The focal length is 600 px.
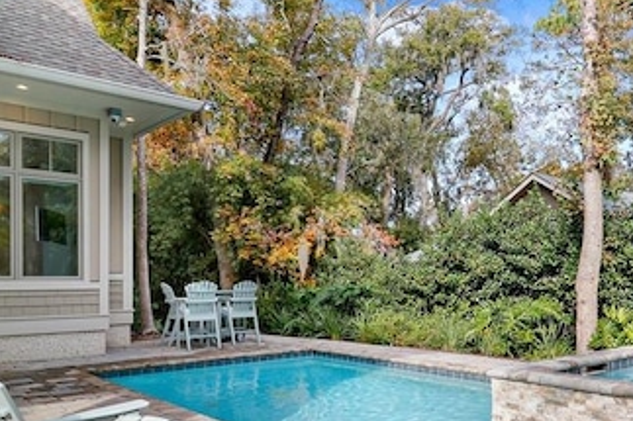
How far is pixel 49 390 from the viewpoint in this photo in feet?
21.3

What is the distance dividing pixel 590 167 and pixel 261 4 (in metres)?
9.79

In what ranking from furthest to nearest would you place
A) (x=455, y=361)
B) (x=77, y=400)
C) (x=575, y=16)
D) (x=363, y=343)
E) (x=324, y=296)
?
(x=575, y=16), (x=324, y=296), (x=363, y=343), (x=455, y=361), (x=77, y=400)

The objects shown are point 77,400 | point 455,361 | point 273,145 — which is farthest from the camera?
point 273,145

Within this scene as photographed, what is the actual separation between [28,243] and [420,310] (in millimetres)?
6087

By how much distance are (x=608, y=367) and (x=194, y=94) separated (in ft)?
32.1

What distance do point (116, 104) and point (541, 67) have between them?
34.4 ft

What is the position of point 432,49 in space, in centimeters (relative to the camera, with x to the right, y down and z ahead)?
(462, -623, 2406)

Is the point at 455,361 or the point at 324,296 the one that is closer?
the point at 455,361

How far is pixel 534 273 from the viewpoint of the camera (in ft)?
30.8

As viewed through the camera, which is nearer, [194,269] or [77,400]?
[77,400]

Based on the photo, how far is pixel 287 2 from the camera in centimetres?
1539

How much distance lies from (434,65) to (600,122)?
1744cm

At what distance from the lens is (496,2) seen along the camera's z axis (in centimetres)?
2230

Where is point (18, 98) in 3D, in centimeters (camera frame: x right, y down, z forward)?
(-352, -130, 851)

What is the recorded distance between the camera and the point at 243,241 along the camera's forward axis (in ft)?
45.1

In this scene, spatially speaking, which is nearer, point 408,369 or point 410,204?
point 408,369

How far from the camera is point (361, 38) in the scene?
1736cm

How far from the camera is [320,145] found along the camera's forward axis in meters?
15.0

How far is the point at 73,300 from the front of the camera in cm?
881

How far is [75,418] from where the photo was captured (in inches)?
107

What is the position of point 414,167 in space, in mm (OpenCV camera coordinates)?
(4056, -1728, 24637)

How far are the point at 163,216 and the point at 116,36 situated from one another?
3.87m
